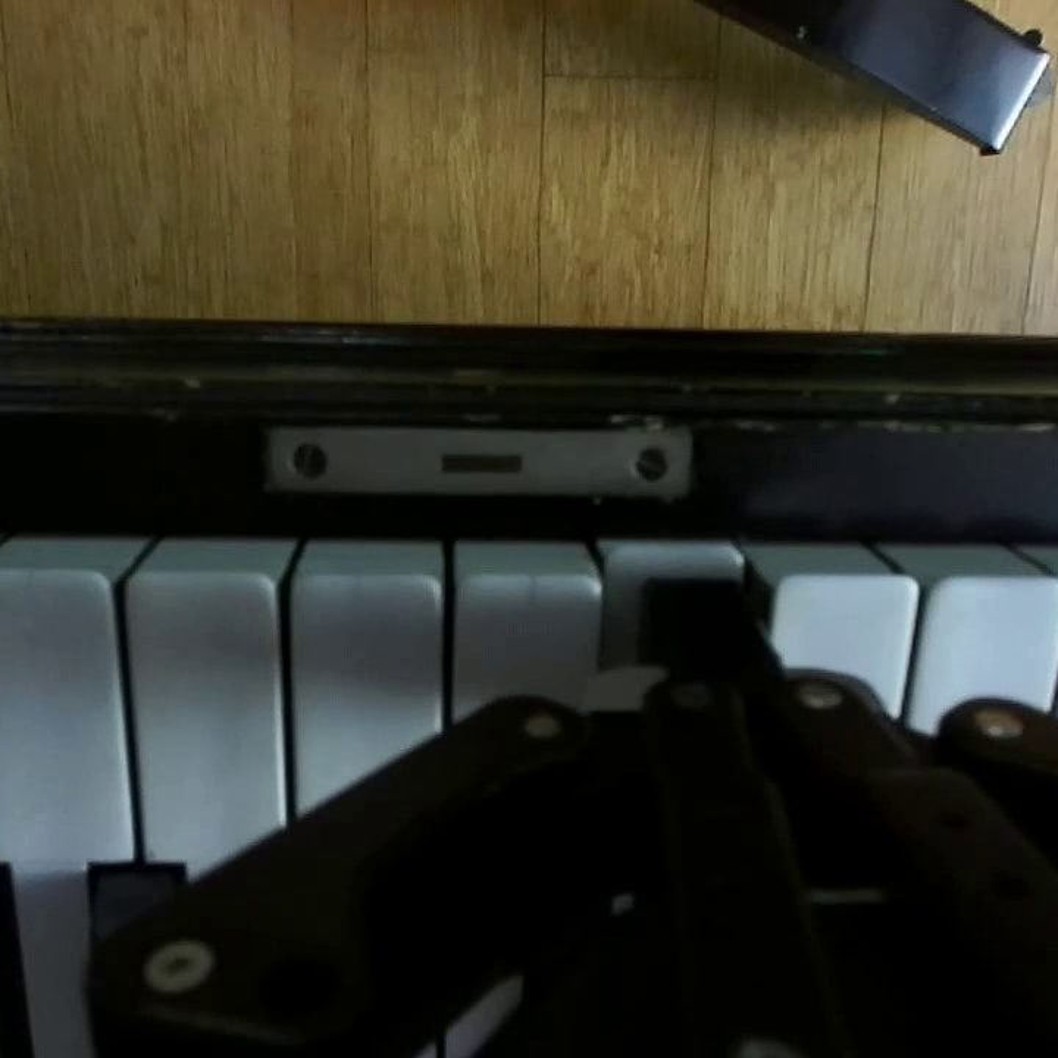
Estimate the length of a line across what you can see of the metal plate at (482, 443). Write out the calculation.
Actual size ≈ 6.8 cm
Opposite edges: (266, 463), (691, 463)
Apparent size = 691 − 266 = 425 px
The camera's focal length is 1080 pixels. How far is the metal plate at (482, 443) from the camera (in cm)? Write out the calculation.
Distance from the camera = focal length × actual size ÷ apparent size = 1080 × 6.8 ÷ 425 = 17.3 cm
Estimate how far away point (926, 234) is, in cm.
87.5
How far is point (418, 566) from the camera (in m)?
0.162
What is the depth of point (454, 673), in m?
0.161
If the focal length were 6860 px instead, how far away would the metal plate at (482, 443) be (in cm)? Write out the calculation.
Distance from the camera = focal length × actual size ÷ apparent size = 6860 × 6.8 ÷ 425 = 109.8 cm
